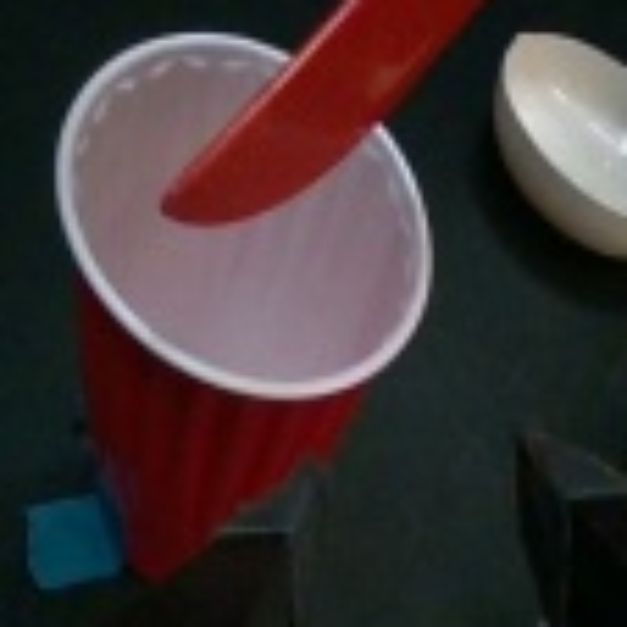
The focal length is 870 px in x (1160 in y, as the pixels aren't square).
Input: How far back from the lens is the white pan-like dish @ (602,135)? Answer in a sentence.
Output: The image puts the white pan-like dish @ (602,135) at a depth of 20.4 inches.
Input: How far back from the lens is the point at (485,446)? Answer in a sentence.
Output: The image puts the point at (485,446) at a depth of 14.4 inches.
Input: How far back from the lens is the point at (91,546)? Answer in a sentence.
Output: The image puts the point at (91,546) at a depth of 11.4 inches.
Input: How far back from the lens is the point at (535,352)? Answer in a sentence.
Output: The image puts the point at (535,352) at a depth of 16.1 inches.
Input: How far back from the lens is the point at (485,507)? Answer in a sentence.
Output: The image puts the point at (485,507) at a depth of 13.7 inches.
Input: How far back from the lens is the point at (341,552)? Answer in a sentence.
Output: The image puts the point at (341,552) at a depth of 12.6 inches.
